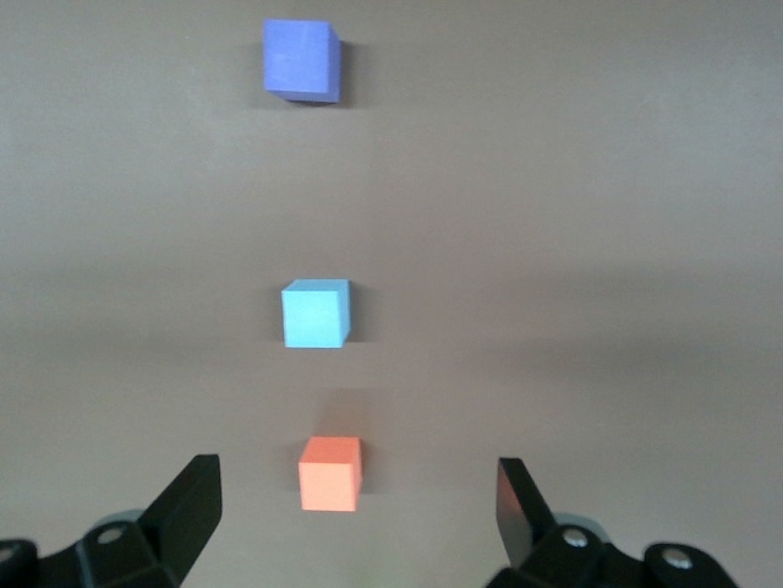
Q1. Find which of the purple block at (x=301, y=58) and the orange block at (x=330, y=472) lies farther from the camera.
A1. The orange block.

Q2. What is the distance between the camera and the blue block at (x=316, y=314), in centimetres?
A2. About 48.3 centimetres.

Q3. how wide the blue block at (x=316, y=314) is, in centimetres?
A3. About 7.4 centimetres.

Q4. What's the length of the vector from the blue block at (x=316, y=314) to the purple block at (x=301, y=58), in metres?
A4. About 0.240 metres.

